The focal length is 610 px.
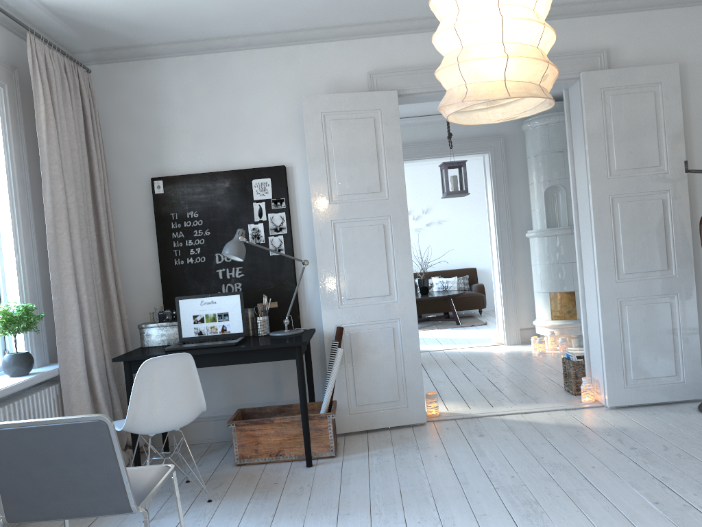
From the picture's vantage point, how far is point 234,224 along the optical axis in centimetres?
427

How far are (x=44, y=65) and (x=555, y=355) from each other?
5278 mm

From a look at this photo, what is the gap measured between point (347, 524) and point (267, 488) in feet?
2.33

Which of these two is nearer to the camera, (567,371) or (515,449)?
(515,449)

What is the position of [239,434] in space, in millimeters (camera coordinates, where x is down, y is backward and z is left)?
(990, -3764, 690)

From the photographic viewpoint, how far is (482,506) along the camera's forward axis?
2.86 m

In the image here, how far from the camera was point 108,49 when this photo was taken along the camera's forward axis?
4.21m

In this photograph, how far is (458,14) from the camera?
1618 millimetres

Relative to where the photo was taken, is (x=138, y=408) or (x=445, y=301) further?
(x=445, y=301)

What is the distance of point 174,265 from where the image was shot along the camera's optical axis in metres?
4.29

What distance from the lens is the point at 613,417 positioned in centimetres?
407

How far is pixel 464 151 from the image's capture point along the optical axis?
23.8ft

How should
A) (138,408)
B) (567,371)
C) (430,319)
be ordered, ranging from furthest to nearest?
(430,319) → (567,371) → (138,408)

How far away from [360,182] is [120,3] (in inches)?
71.4

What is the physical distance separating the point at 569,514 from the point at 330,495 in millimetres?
1173

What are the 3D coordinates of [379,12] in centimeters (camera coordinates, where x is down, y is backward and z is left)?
(-173, -403, -19)

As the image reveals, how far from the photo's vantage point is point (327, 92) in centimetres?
429

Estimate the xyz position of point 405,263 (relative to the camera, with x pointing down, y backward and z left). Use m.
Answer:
(-0.08, -4.24, -0.38)

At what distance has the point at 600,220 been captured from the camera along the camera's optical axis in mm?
4205

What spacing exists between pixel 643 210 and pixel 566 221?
2.60 m

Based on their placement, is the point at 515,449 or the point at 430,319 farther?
the point at 430,319

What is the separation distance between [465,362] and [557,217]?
6.47 feet

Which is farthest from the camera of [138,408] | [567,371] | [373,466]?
[567,371]
